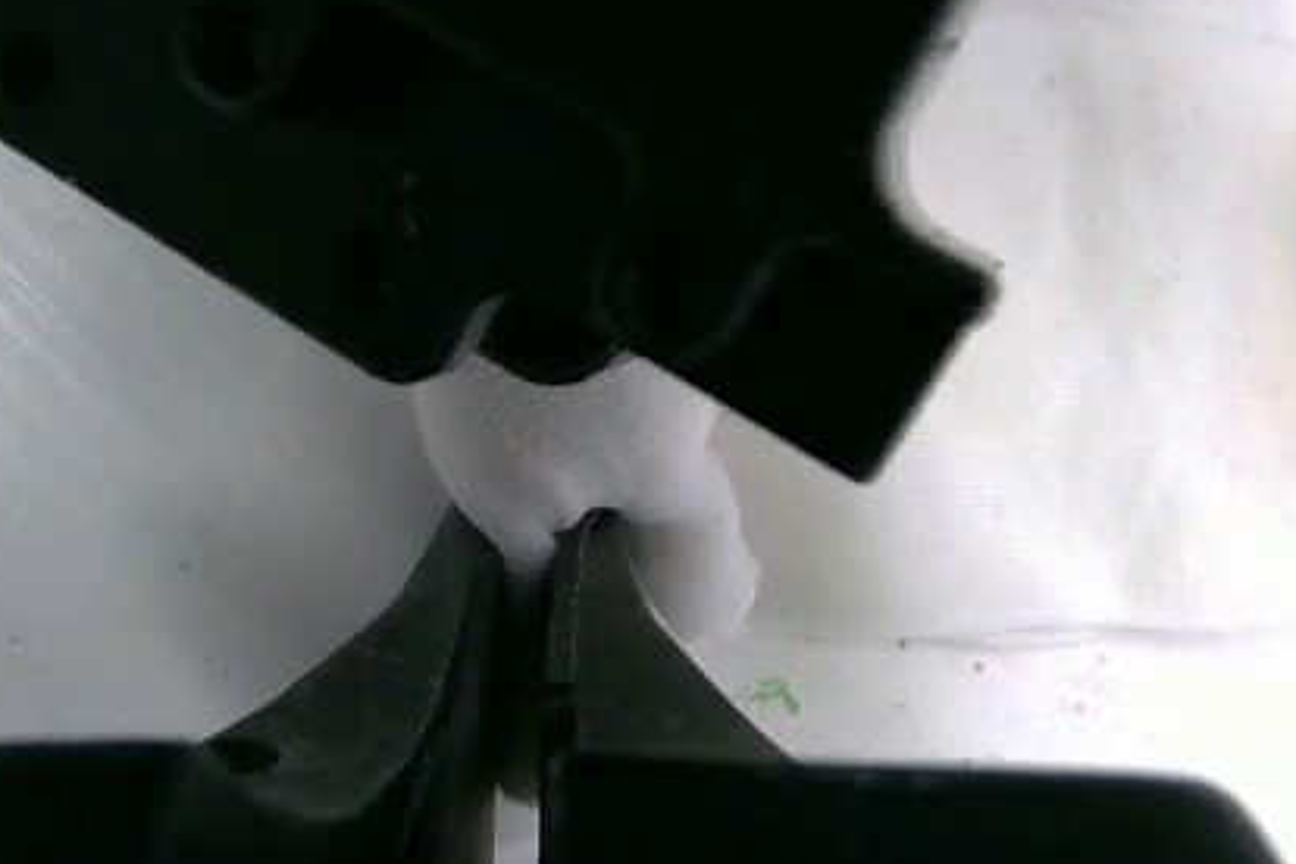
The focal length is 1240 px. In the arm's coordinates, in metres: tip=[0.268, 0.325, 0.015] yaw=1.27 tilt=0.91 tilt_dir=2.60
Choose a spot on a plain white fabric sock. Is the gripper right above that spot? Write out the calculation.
Plain white fabric sock: pixel (1213, 421)
Where the gripper would land: (519, 520)
Gap right in the image ≈ 0.103 m
Gap up in the image ≈ 0.011 m
Image right, in the arm's axes = (cos(yaw), sin(yaw)) = (cos(1.27), sin(1.27)) = (0.296, 0.955)
Image up, in the arm's axes = (-sin(yaw), cos(yaw)) = (-0.955, 0.296)
Move = gap right · image right + gap up · image up = 0.103 · (0.296, 0.955) + 0.011 · (-0.955, 0.296) = (0.020, 0.102) m
Target = tip + move = (0.268, 0.325) + (0.020, 0.102) = (0.288, 0.427) m
Distance to move = √(0.020² + 0.102²) = 0.104 m
Lined up (within 0.02 m)? 0.104 ≥ 0.02, so no
